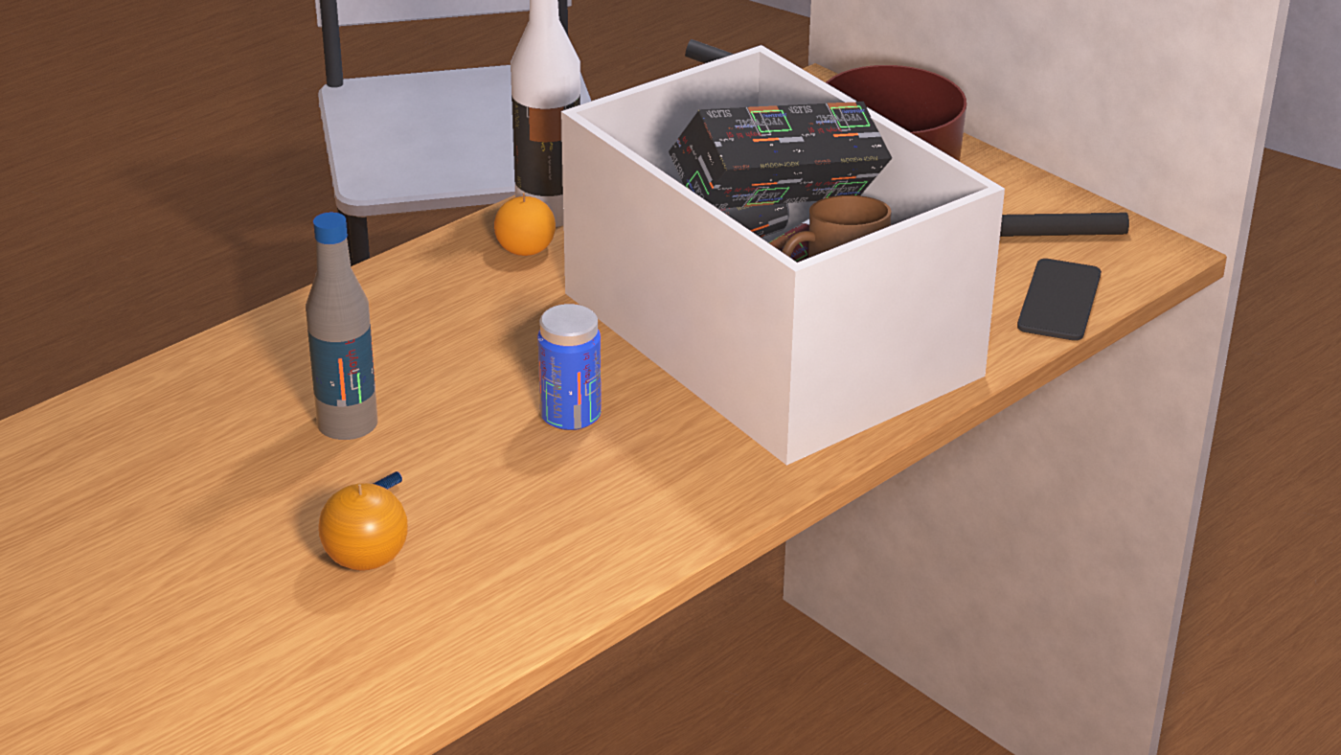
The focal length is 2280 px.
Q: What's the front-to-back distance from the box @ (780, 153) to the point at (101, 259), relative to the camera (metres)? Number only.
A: 1.97
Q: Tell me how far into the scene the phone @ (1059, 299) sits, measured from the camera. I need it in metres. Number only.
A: 2.44
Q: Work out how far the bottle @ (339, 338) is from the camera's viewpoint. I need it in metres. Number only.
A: 2.16
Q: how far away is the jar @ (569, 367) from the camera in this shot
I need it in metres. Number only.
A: 2.20
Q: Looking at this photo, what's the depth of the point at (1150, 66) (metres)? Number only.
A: 2.51
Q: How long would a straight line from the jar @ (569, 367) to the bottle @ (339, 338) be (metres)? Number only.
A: 0.22
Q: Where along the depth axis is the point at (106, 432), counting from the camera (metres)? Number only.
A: 2.24
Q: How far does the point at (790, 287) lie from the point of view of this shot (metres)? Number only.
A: 2.09
